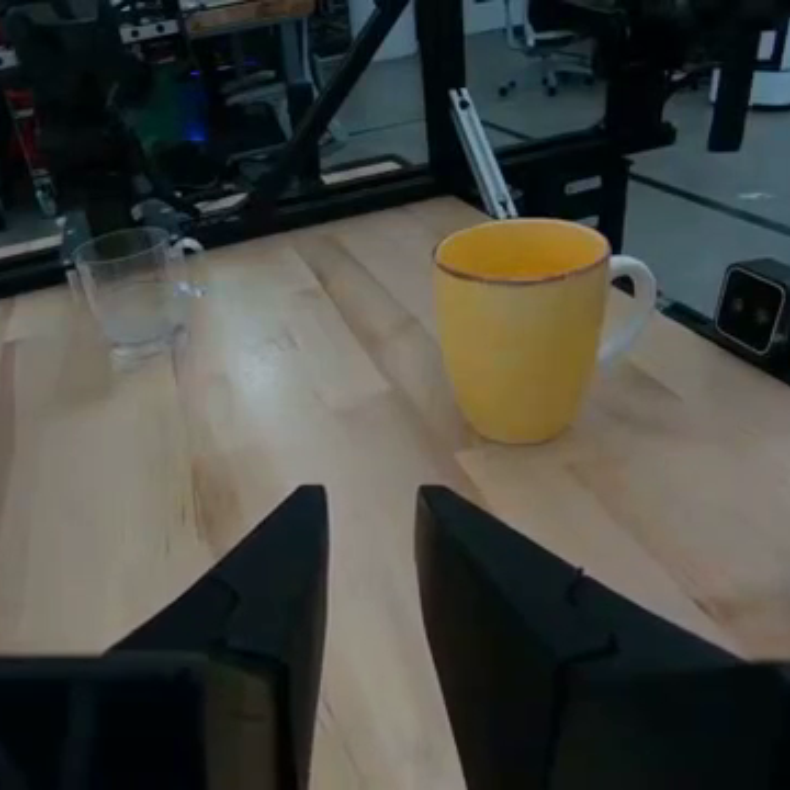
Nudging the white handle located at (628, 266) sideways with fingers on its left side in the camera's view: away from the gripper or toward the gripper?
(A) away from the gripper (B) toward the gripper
A
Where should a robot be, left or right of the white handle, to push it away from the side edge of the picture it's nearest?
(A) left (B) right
B
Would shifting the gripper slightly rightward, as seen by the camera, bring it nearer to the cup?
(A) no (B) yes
B
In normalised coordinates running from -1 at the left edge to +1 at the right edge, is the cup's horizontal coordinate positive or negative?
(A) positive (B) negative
A
